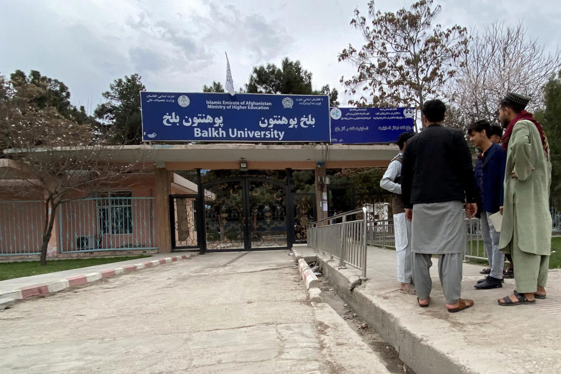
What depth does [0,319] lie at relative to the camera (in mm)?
4047

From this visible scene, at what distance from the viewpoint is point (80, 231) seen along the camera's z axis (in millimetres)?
12117

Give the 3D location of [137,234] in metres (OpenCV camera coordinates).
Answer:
(-5.23, 1.74, 12.33)

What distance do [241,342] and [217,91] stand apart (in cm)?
2178

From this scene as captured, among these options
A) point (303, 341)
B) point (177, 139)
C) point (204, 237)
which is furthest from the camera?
point (204, 237)

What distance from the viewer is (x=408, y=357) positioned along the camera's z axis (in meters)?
2.26

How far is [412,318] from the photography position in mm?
2488

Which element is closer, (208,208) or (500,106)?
(500,106)

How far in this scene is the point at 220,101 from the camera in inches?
428

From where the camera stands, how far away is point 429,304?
2805 mm

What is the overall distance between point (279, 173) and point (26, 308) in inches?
638

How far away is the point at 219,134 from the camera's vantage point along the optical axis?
35.4 ft

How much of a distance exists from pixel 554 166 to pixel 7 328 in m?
14.3

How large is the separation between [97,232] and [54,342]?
401 inches

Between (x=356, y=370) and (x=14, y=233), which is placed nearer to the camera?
(x=356, y=370)

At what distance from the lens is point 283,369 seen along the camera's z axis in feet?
7.22

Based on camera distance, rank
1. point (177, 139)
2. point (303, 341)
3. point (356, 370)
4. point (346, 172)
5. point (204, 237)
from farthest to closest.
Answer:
1. point (346, 172)
2. point (204, 237)
3. point (177, 139)
4. point (303, 341)
5. point (356, 370)

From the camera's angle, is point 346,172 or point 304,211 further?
point 346,172

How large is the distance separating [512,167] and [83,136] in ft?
39.6

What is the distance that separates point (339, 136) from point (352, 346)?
9446mm

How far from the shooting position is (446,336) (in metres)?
2.09

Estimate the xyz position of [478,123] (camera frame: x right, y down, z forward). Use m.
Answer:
(2.03, -0.66, 3.46)

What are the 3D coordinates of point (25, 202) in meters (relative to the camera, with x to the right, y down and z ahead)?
(-8.95, 0.54, 11.86)
